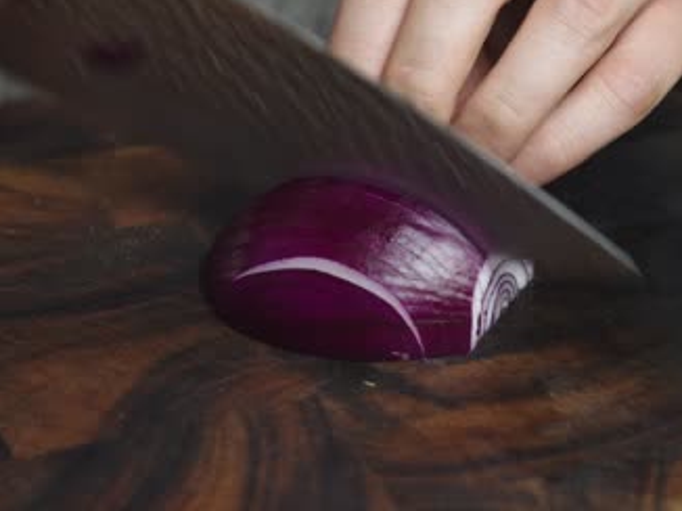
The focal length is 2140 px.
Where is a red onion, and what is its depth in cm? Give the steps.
Location: (356, 275)
Endpoints: (210, 258), (519, 292)
Apparent span = sqrt((519 - 210)**2 + (292 - 258)**2) = 311 px
Physical span ~ 7.5 cm
Distance from the camera = focal length * physical span / apparent span = 2140 * 7.5 / 311 = 51.6 cm
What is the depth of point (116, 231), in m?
0.549
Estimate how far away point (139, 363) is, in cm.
50.6
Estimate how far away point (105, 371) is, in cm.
50.2
